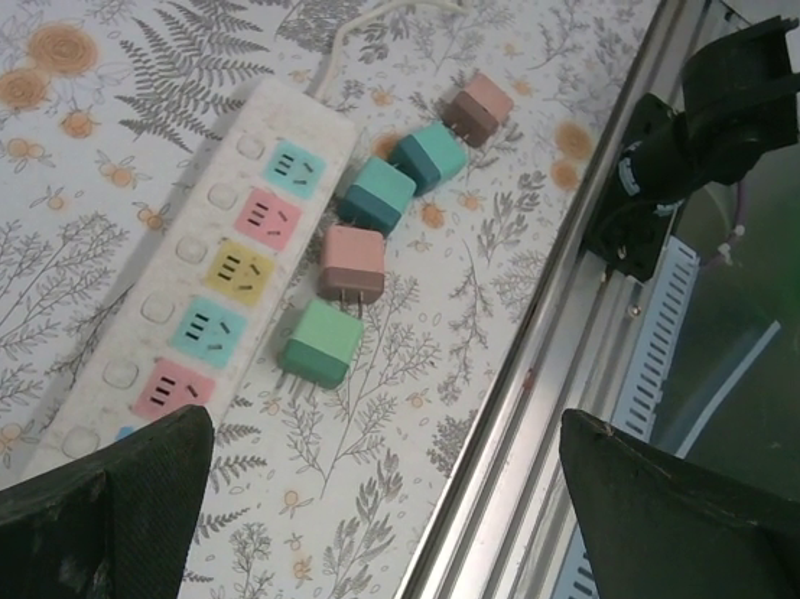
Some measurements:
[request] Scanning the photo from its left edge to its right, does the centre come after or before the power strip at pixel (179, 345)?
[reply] after
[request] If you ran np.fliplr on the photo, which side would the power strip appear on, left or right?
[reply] right
